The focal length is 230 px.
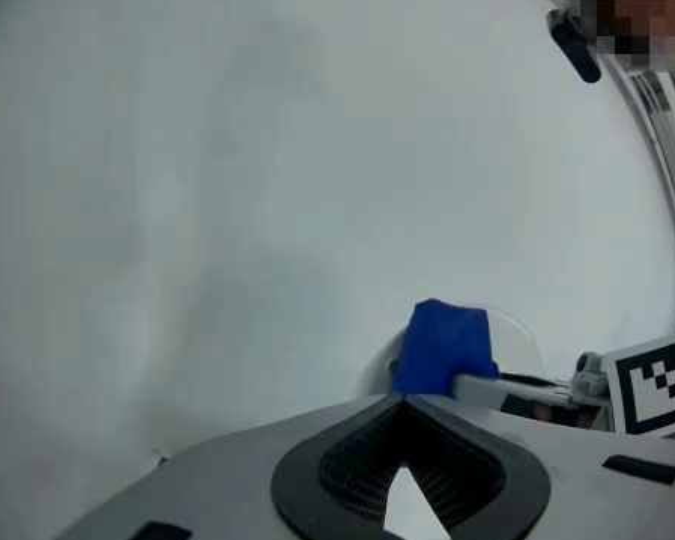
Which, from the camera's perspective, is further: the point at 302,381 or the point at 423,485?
the point at 302,381

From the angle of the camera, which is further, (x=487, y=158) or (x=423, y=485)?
(x=487, y=158)

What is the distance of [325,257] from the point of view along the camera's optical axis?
492 mm

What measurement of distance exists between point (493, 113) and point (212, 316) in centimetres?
88.3

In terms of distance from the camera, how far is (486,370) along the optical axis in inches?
6.64

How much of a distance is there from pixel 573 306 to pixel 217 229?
3.955ft

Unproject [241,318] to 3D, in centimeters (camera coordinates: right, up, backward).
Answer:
(-21.2, -10.1, -49.5)

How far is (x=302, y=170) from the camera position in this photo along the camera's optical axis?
18.07 inches

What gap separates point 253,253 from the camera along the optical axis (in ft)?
1.572

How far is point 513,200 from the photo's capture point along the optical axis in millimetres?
508

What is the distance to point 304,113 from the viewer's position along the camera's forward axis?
43.9 centimetres

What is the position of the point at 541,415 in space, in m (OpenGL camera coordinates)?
(0.140, -0.107, -0.101)

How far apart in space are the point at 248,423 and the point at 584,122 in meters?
1.605

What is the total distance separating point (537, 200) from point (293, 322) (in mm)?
780

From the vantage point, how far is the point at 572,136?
496 mm

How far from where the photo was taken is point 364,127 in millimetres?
454

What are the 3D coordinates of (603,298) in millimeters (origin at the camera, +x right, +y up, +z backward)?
(1243, -120, -608)

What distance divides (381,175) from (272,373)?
0.515m

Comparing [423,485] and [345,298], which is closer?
[423,485]

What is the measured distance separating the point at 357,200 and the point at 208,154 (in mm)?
323

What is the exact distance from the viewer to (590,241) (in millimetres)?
557
